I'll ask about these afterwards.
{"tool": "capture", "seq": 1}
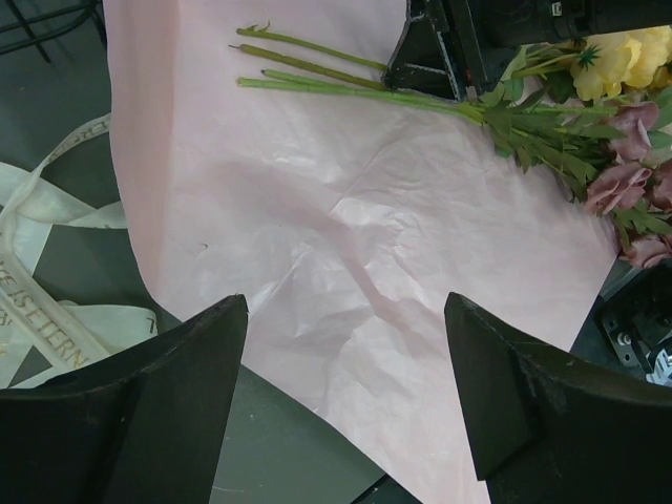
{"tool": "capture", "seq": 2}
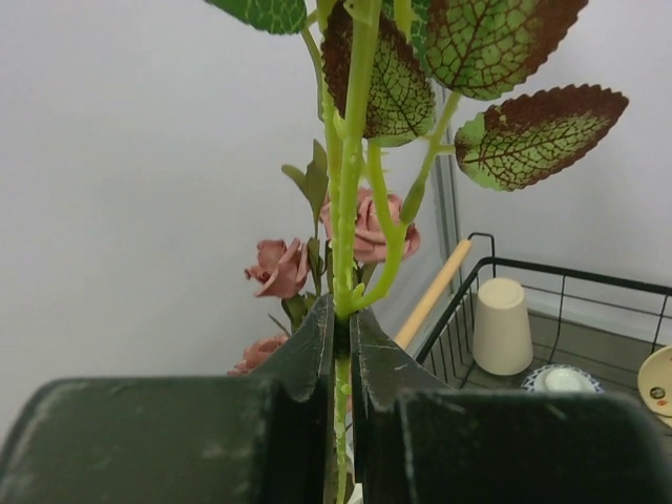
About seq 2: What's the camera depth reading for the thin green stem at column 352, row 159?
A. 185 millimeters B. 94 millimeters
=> B.
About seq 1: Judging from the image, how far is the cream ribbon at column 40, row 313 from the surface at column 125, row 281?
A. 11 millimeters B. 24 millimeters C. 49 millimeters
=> C.
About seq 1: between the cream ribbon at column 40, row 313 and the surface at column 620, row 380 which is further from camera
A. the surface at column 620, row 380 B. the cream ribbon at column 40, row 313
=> B.
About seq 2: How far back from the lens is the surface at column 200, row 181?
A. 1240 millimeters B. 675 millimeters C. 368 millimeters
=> C.
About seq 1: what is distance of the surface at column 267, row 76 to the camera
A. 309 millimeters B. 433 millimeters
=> A.
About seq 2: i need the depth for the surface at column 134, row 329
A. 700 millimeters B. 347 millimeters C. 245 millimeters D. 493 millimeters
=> B.
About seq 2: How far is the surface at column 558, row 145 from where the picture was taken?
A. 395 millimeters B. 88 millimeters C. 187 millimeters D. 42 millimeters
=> B.
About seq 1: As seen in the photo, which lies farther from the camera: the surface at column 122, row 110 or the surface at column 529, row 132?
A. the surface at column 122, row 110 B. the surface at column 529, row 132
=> B.
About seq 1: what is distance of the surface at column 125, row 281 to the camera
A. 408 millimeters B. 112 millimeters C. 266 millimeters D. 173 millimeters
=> C.
